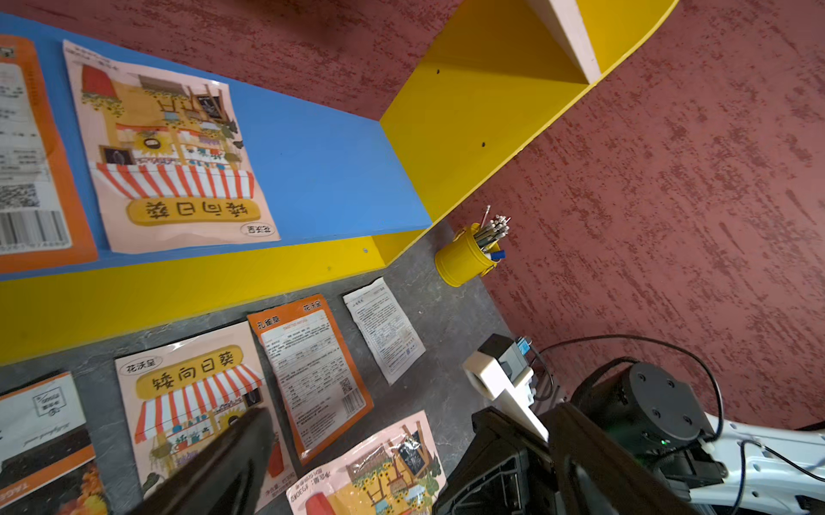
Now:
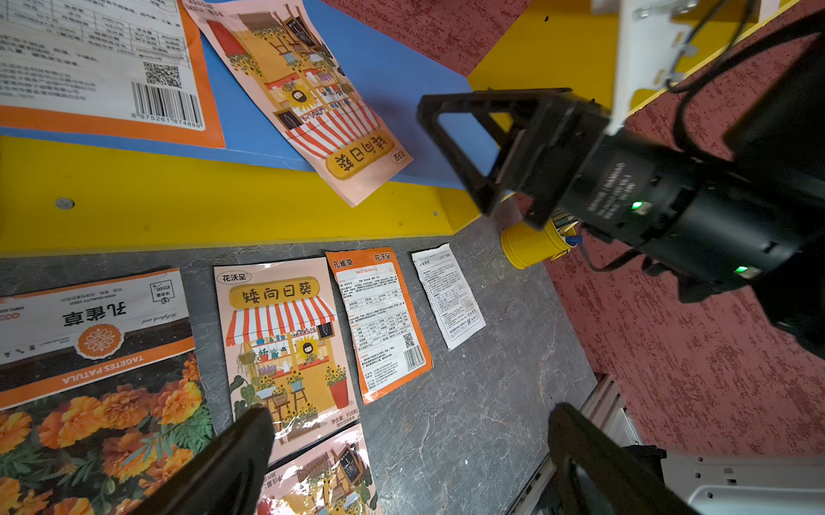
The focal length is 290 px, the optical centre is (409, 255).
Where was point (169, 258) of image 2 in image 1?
[58, 361]
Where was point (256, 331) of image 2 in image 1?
[171, 419]
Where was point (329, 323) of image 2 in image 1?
[256, 389]
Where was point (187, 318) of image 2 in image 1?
[83, 425]
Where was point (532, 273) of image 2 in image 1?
[468, 288]
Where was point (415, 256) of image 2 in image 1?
[348, 298]
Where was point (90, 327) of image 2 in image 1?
out of view
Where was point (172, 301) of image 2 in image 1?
[63, 410]
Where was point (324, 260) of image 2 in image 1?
[246, 324]
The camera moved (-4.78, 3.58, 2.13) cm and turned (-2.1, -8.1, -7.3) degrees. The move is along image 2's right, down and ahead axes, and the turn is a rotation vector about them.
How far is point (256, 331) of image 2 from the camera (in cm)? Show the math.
Same point in image 1: (171, 419)
Lens distortion: small, but non-square pixels can throw off triangulation
Depth by eye ≈ 28.1 cm
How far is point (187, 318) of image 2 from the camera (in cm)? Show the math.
Same point in image 1: (83, 425)
Lens distortion: small, but non-square pixels can throw off triangulation
Depth by eye ≈ 25.1 cm
